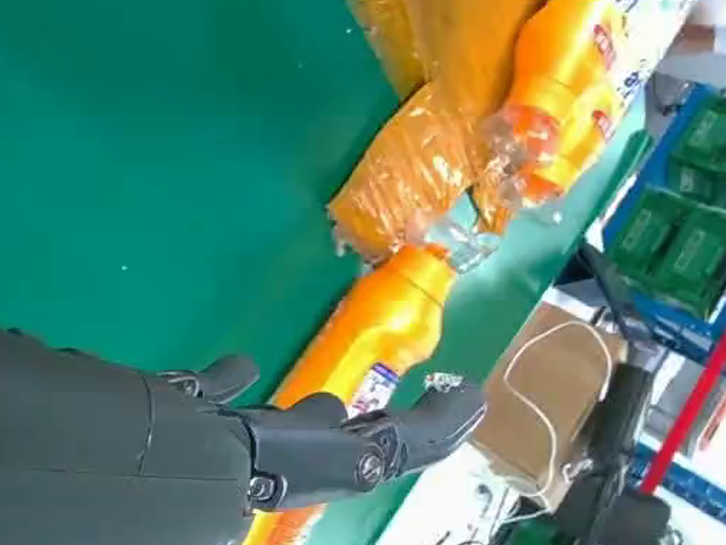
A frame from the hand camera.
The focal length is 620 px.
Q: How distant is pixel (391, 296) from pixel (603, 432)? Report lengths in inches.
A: 17 inches
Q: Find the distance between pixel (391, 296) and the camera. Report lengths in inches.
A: 17 inches
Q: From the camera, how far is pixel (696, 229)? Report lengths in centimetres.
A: 237 centimetres
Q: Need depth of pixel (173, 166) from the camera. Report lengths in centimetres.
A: 32 centimetres
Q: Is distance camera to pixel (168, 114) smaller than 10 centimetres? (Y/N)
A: N
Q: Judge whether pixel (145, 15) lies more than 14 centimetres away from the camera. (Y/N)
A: Y
